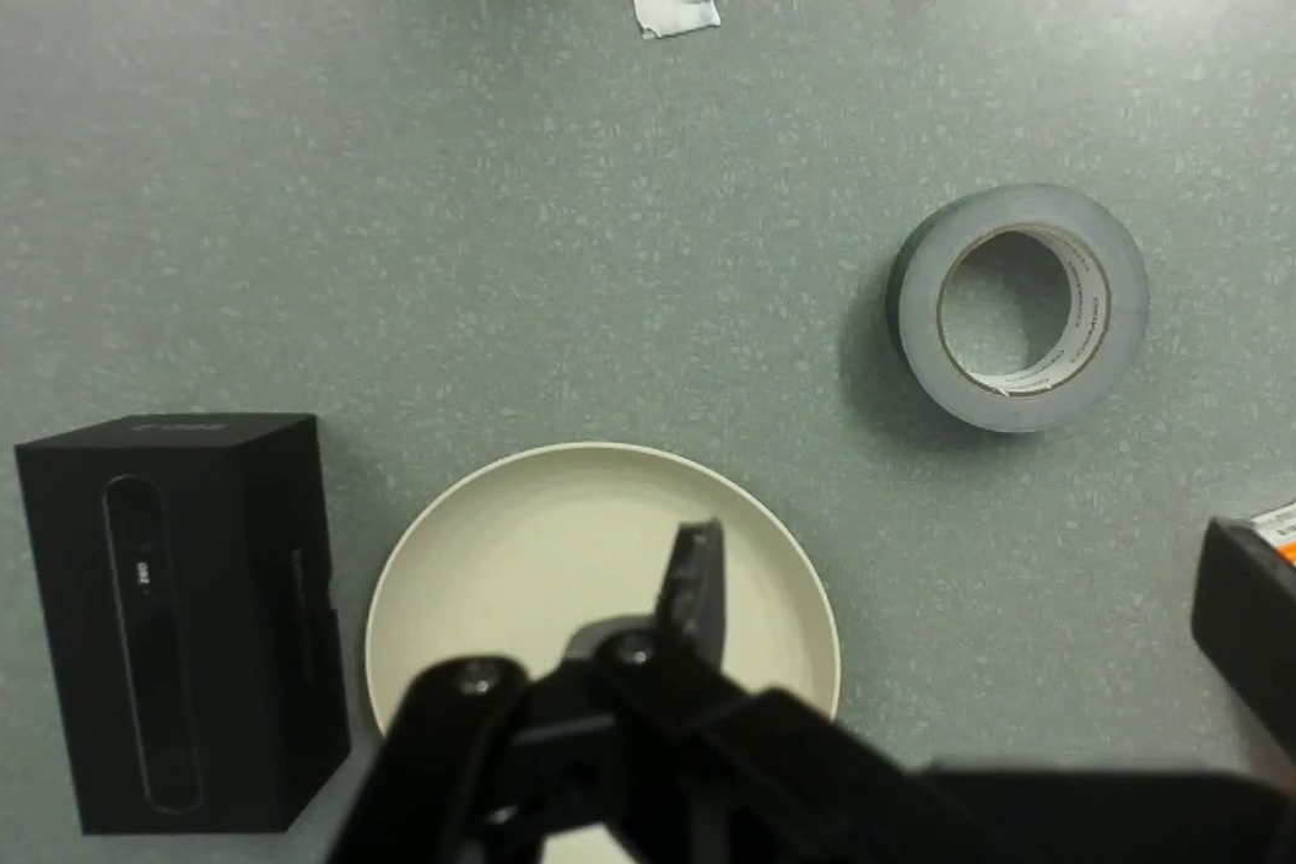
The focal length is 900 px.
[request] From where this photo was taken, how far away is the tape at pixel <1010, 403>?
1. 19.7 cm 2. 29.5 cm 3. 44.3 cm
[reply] 3
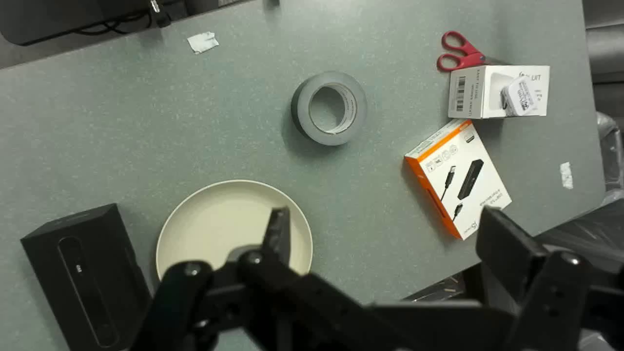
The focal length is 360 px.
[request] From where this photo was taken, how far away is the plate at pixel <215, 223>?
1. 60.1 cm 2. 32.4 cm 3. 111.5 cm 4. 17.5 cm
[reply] 1
